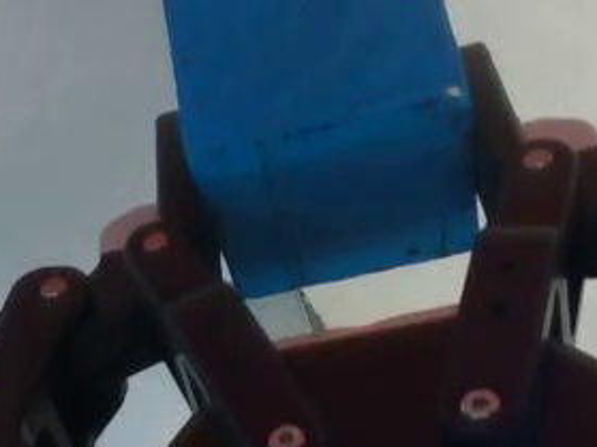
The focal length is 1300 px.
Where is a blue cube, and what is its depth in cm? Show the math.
Position in the image: (317, 65)
Opposite edges: (182, 132), (460, 69)
Apparent size = sqrt((460 - 182)^2 + (132 - 69)^2) = 285 px
Actual size: about 4.3 cm
Depth = focal length * actual size / apparent size = 1300 * 4.3 / 285 = 19.6 cm
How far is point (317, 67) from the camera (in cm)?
20.2
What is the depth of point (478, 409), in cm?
13.6
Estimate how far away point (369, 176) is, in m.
0.203
